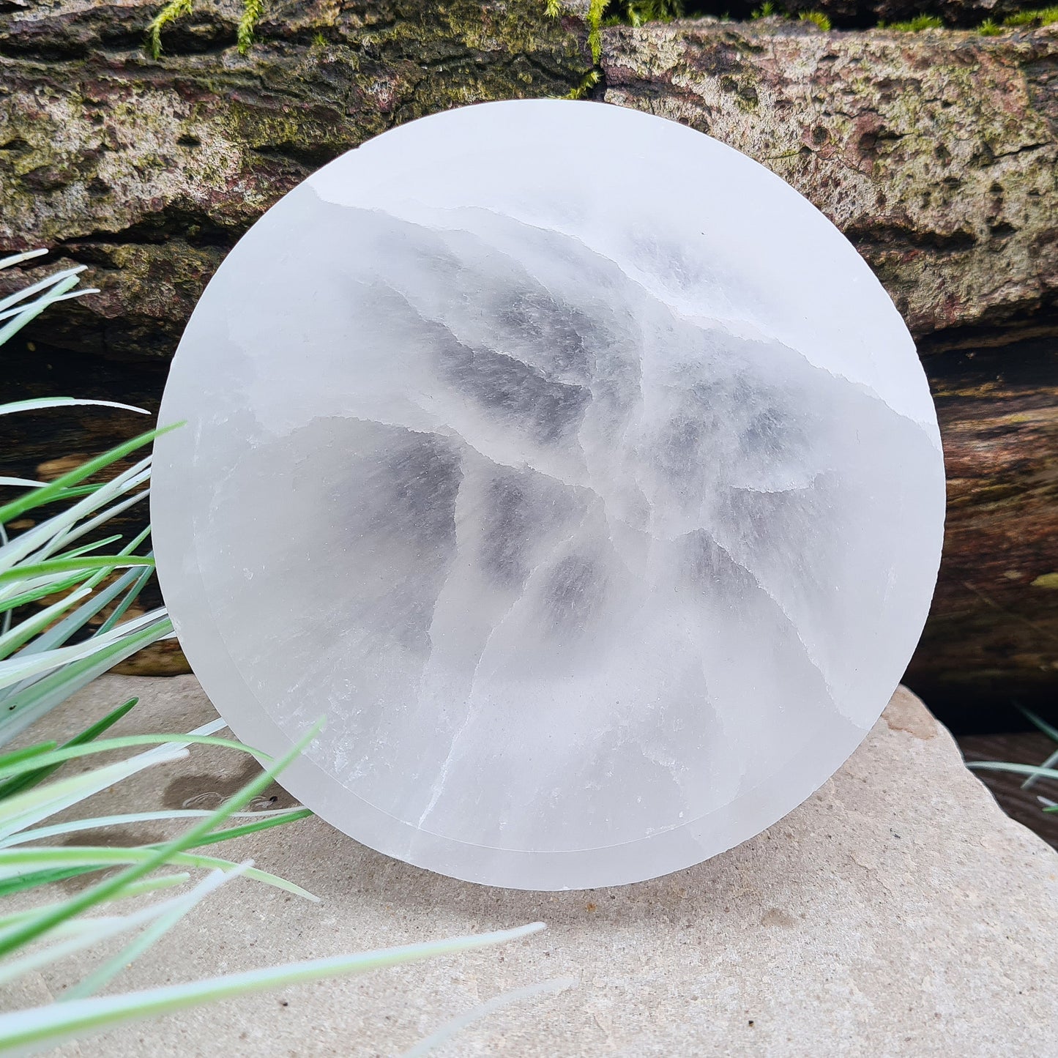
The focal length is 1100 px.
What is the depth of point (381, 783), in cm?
19.9
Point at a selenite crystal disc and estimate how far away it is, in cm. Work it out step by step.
Location: (549, 492)
Endpoints: (242, 244), (851, 746)
Size in the image = √((851 − 242)² + (746 − 244)²) = 789 px
Actual size ≈ 14.0 cm
Depth = focal length × actual size ÷ size in the image = 1100 × 14.0 ÷ 789 = 19.5 cm
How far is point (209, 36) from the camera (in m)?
0.236
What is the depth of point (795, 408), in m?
0.194
